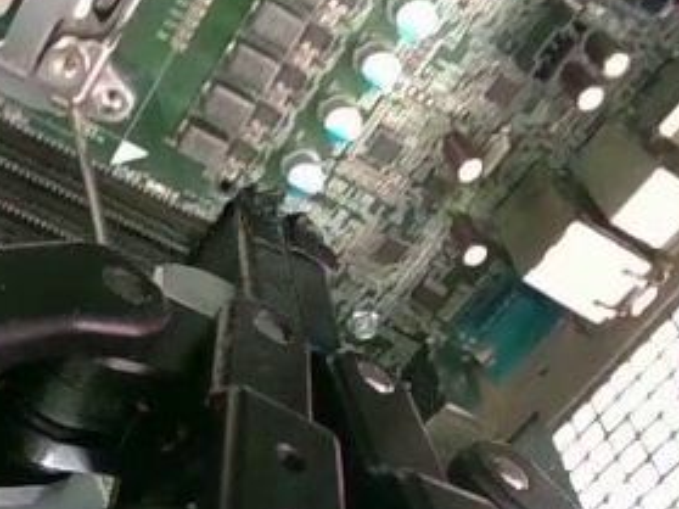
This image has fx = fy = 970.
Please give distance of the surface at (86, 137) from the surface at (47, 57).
2.2 centimeters

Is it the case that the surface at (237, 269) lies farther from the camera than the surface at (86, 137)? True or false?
false

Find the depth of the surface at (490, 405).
24.3 centimeters

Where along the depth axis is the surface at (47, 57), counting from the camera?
19.7 centimeters

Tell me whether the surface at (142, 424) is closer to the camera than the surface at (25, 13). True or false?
true

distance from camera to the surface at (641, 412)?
20.3 centimeters

